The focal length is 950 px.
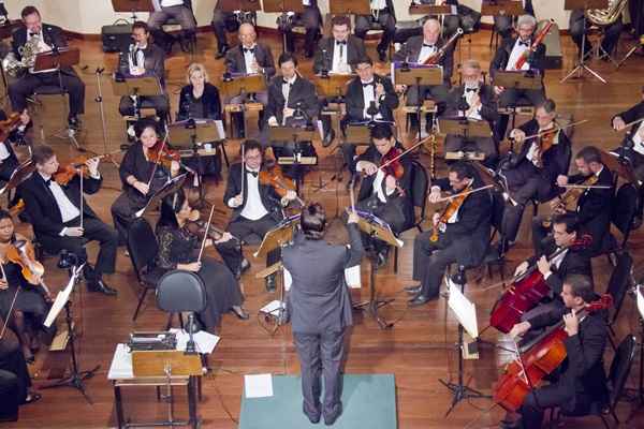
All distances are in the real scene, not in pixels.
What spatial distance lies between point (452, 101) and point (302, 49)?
13.1 ft

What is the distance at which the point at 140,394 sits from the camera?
22.5 feet

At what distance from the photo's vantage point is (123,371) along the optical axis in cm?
604

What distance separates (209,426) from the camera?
21.4 ft

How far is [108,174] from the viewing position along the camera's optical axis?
391 inches

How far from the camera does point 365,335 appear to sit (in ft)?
24.2

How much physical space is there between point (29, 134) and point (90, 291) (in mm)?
3346

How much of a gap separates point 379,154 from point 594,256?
2011 millimetres

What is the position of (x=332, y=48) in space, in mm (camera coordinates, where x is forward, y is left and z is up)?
(10203, -110, 1783)

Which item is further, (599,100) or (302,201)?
(599,100)

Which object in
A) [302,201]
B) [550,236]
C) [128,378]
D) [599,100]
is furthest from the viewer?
[599,100]

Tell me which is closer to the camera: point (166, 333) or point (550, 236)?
point (166, 333)

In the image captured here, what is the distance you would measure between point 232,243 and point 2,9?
5.43 metres

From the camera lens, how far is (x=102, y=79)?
1223 cm

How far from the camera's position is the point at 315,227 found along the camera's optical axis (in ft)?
19.7

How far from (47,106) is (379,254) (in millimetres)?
4420

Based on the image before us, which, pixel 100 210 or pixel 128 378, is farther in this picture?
pixel 100 210

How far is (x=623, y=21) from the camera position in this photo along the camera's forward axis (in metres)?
12.5

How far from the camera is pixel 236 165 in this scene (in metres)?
7.96

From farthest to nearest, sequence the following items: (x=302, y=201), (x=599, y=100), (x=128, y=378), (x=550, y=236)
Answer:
(x=599, y=100), (x=302, y=201), (x=550, y=236), (x=128, y=378)

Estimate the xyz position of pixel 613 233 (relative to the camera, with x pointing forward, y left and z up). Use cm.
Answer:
(860, -264, -17)

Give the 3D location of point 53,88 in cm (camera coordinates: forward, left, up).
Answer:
(1052, 298, 140)

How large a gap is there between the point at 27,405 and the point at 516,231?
4237 mm
